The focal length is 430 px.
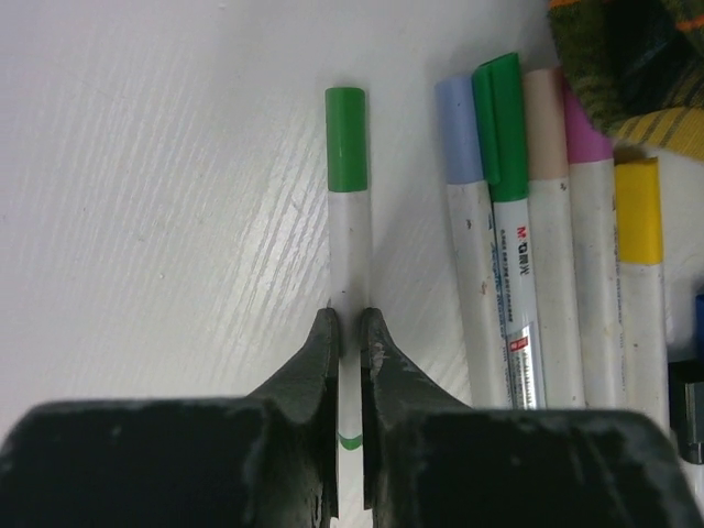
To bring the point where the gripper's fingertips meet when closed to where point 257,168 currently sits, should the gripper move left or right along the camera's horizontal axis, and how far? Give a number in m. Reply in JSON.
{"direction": "left", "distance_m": 0.031}

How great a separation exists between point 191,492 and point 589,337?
14.0cm

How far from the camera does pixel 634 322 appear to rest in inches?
5.42

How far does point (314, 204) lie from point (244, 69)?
47 millimetres

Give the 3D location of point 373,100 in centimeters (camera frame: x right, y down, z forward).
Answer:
(0.5, -5.0, 13.2)

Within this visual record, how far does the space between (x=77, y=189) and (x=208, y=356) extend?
7.5 centimetres

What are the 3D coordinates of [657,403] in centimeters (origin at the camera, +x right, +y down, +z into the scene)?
(9.8, 4.6, 13.9)

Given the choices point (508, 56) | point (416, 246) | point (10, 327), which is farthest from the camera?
point (10, 327)

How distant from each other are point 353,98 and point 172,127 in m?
0.061

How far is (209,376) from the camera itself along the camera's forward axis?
0.163m

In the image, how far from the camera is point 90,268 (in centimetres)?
15.6

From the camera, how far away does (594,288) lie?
0.436ft

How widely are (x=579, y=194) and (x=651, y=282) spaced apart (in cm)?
3.6

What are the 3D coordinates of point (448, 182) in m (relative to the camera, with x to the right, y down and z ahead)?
(0.027, -0.025, 0.131)

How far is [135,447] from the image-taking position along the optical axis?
1.27 inches

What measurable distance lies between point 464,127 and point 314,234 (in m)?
0.058

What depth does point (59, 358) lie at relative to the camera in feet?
0.548

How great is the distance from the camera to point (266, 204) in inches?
5.64

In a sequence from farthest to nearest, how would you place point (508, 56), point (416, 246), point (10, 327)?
point (10, 327) → point (416, 246) → point (508, 56)

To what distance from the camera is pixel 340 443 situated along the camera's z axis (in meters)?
0.164

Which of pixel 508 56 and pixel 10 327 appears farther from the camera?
pixel 10 327

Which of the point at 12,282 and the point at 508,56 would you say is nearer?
the point at 508,56

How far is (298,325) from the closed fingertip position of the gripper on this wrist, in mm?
20

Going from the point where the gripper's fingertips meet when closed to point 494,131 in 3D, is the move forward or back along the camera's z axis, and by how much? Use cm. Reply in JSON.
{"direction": "back", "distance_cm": 2.7}

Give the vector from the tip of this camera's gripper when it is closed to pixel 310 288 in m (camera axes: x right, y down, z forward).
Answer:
(-0.014, -0.010, 0.000)

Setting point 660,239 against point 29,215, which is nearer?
point 660,239

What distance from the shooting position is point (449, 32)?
12.5 cm
